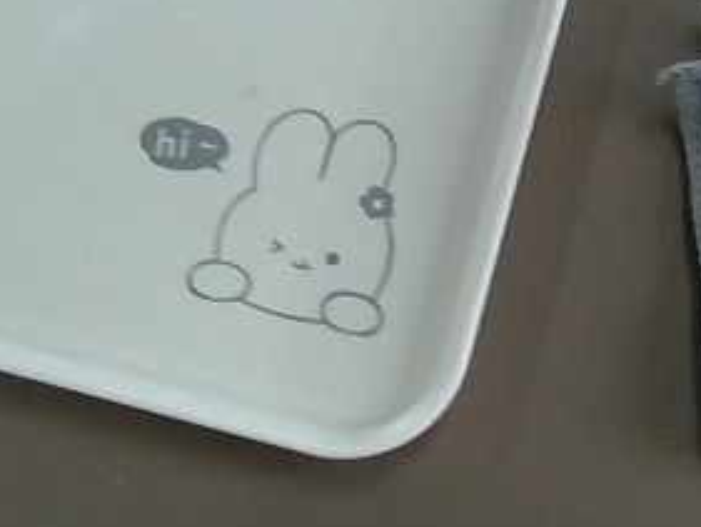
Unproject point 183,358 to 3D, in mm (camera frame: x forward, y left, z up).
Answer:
(343, 48, -28)

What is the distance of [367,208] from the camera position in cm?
34.1

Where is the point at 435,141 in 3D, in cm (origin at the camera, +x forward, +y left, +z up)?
(34.2, -2.5, 3.6)

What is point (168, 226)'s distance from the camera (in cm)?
35.6

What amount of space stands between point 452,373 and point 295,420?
48mm

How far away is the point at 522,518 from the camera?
1.003 ft

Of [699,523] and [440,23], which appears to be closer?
[699,523]

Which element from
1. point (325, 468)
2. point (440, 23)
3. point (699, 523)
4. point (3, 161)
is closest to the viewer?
point (699, 523)

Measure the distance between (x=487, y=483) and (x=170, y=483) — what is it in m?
0.091

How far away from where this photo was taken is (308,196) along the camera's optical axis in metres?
0.347

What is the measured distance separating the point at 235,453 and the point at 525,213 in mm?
107

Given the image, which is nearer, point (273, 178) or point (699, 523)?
point (699, 523)

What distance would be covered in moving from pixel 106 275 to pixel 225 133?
0.055 meters

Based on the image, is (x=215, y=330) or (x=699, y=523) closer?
(x=699, y=523)

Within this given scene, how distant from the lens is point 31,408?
13.87 inches

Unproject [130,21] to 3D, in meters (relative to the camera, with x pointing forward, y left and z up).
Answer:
(0.380, 0.067, 0.075)

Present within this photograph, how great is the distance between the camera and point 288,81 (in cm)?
36.0

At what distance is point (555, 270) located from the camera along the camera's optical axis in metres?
0.323

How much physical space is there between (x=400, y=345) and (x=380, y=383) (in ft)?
0.039

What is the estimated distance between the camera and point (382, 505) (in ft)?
1.040

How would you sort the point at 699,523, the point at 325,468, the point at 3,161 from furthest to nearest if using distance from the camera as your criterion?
the point at 3,161
the point at 325,468
the point at 699,523

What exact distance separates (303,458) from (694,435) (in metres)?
0.109

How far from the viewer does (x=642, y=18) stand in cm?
33.6
